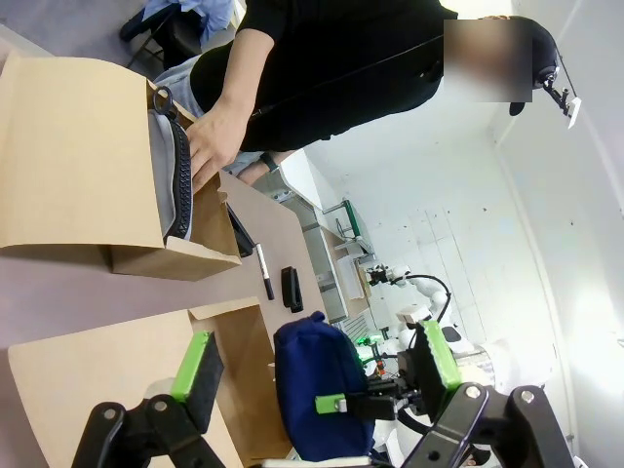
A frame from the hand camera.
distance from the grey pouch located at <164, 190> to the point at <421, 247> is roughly 3.11 metres
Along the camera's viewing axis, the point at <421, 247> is 3.26 metres out.
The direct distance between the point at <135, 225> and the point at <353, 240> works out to 2.05 metres.
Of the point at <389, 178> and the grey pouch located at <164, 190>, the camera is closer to the grey pouch located at <164, 190>.
